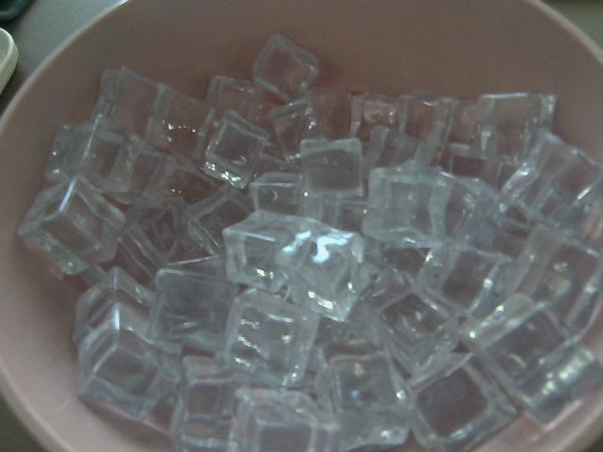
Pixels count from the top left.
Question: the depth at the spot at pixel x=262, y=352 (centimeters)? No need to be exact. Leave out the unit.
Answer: 13

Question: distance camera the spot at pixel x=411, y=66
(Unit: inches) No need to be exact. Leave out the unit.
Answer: 8

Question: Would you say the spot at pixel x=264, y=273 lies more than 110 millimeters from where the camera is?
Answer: Yes

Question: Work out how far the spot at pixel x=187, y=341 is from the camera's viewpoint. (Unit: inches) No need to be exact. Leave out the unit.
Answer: 5

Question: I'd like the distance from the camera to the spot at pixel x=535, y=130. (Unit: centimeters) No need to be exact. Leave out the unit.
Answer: 16

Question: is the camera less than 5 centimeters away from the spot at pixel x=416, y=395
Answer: No

